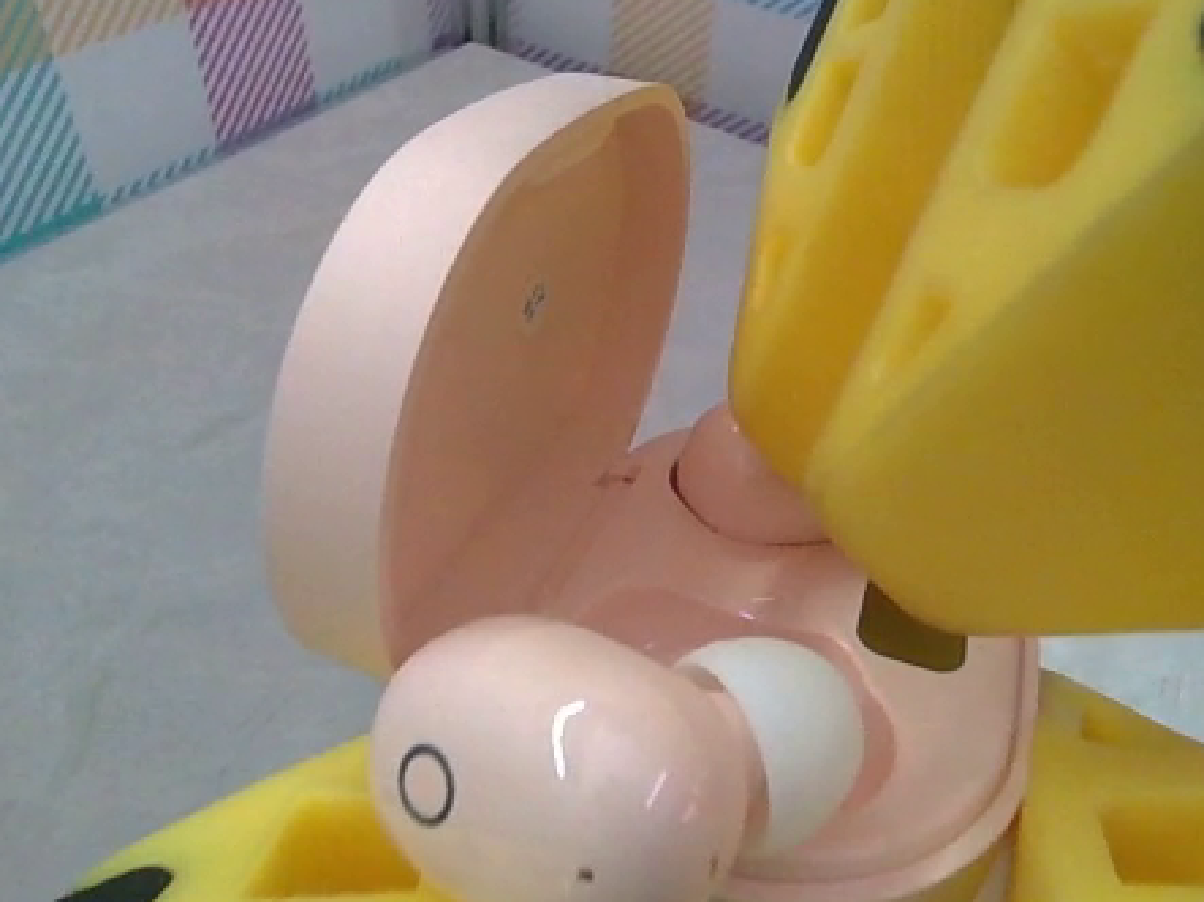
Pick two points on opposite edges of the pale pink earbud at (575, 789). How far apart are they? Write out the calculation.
Physical size ≈ 2.6 cm
Edge pixels: (374, 771), (832, 813)
Apparent size = √((832 − 374)² + (813 − 771)²) = 460 px
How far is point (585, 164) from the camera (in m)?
0.082
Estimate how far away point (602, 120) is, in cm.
7.7
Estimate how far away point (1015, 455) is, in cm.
5.6
